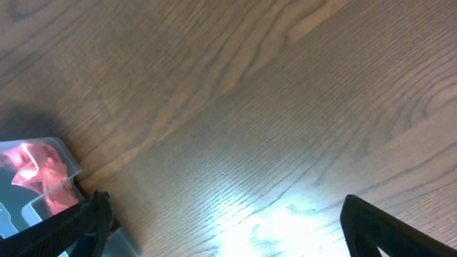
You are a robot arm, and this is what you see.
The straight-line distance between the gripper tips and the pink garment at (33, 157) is 305 millimetres.
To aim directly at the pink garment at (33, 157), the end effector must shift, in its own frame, down.
